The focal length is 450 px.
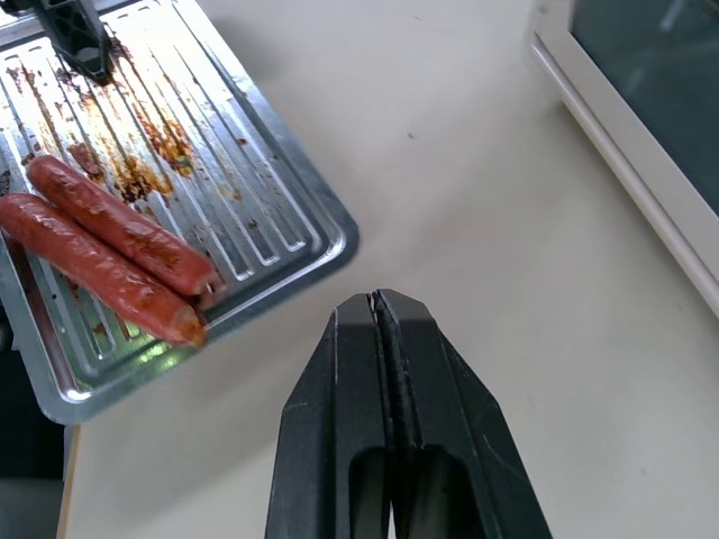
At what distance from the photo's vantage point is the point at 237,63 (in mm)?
231

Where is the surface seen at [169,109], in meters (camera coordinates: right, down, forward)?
(-0.093, -0.081, 0.223)

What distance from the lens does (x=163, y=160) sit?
21.1 centimetres

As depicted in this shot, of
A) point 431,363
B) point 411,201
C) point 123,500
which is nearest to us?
point 431,363

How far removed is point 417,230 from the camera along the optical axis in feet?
0.69

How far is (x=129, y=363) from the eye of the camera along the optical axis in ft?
0.55

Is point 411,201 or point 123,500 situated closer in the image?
point 123,500

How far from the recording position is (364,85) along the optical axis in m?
0.25

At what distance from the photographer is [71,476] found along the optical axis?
0.536 ft

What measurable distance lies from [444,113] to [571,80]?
0.06 metres

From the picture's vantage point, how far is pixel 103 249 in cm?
17.5

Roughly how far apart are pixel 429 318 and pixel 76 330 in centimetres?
15.5

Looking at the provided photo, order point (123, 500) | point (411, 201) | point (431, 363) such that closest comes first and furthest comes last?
point (431, 363), point (123, 500), point (411, 201)

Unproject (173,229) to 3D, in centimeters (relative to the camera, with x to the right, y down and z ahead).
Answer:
(-8.0, -1.8, 19.6)

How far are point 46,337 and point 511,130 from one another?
0.23m

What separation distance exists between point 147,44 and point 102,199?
10.9cm

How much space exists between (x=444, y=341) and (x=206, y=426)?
0.13 meters

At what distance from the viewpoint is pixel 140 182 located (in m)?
0.21

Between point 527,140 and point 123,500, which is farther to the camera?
point 527,140

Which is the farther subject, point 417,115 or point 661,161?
point 417,115

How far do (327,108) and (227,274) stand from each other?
0.12m

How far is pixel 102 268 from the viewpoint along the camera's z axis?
16.8 cm

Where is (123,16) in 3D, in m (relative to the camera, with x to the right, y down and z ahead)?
(-0.130, -0.143, 0.247)
